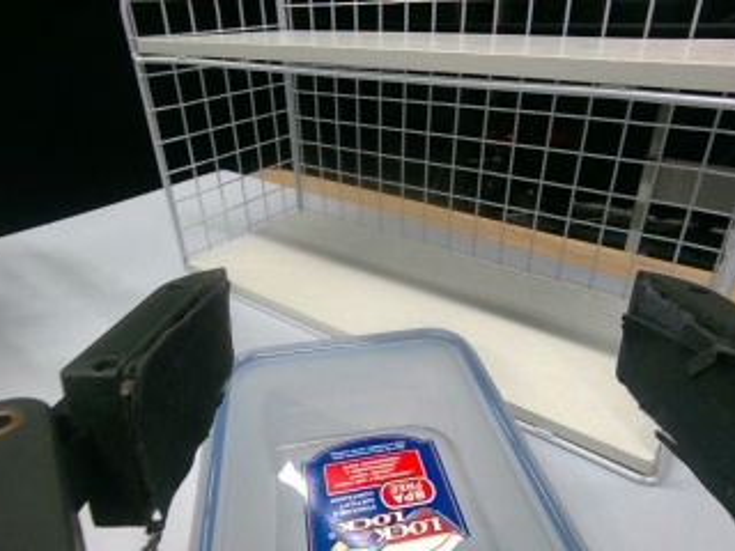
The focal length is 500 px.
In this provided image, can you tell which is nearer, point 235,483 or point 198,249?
point 235,483

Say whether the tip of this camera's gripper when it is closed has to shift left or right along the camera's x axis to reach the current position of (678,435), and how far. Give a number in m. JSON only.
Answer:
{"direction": "right", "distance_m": 0.037}

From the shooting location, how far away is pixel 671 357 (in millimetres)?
77

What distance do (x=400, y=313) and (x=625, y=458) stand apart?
0.578ft

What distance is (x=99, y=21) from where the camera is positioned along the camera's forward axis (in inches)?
28.01

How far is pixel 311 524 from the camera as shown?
0.17m

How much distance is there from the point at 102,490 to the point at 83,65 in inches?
31.61

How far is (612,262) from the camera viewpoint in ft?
1.49

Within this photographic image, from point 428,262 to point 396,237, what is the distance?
0.06m

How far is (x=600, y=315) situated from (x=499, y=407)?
186mm

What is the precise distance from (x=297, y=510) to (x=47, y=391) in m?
0.24

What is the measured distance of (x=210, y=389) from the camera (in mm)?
88

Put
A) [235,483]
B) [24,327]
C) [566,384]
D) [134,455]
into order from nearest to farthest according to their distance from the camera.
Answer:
[134,455], [235,483], [566,384], [24,327]

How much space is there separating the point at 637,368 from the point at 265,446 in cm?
15.1

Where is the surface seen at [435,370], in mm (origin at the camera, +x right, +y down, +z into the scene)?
(33, 46, 240)

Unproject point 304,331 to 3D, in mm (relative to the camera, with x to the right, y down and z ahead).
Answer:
(-48, 43, 381)

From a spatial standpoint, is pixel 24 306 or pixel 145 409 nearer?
pixel 145 409

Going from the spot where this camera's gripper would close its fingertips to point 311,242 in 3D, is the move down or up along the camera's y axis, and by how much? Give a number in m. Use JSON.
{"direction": "up", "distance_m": 0.041}

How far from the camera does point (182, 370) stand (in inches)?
3.03

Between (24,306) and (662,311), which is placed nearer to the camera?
(662,311)

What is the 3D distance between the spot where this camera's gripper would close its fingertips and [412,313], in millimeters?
266

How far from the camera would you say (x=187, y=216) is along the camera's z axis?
582 mm

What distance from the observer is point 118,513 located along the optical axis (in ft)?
0.22

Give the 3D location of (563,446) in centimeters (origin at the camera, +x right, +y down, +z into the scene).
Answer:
(10.9, 9.5, 27.3)

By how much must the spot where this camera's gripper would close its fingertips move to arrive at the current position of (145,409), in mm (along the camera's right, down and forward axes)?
(-40, 9, -47)

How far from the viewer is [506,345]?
33.6cm

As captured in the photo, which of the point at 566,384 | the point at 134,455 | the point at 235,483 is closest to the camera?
the point at 134,455
